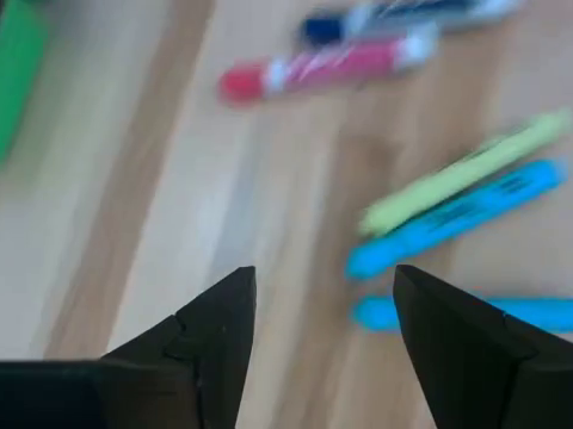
Question: If the arm was aimed at the blue marker located at (451, 219) but stopped at the yellow marker located at (544, 129), on which side of its target did it miss, left or right?
A) left
B) right
Answer: B

Question: Leave the rightmost of the two items and take the other. Which one gets taken, the blue marker located at (451, 219) or the yellow marker located at (544, 129)?
A) the yellow marker
B) the blue marker
Answer: B

